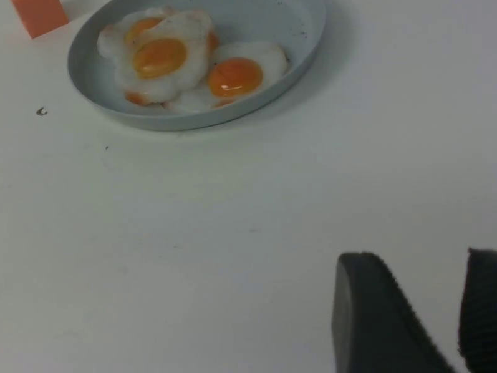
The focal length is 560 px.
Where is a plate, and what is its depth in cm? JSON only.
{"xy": [261, 0], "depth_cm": 44.4}
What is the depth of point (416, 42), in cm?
37.0
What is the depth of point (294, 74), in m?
0.352
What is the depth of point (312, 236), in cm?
28.2
